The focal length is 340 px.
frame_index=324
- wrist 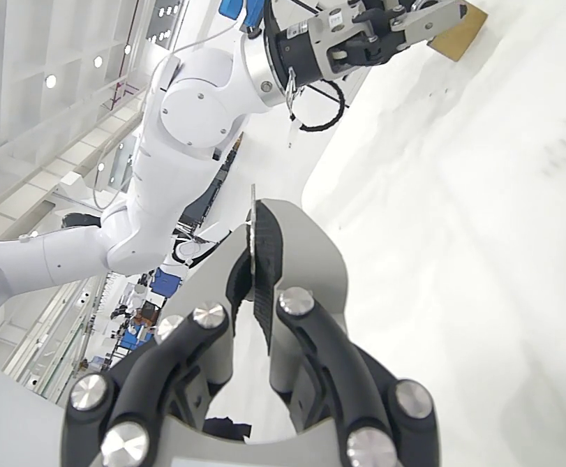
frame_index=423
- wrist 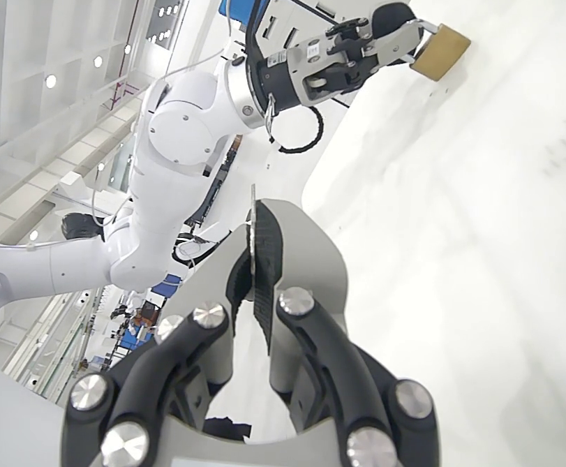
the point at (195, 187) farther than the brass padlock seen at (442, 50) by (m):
0.10
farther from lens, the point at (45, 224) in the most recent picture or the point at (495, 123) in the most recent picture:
point at (45, 224) in the most recent picture
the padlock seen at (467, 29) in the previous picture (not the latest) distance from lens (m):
0.30
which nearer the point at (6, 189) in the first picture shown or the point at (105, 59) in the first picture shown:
point at (6, 189) in the first picture shown
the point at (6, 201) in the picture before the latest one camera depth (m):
4.00
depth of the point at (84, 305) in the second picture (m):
4.86
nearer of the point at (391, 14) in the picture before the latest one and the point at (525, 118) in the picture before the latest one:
point at (525, 118) in the picture before the latest one
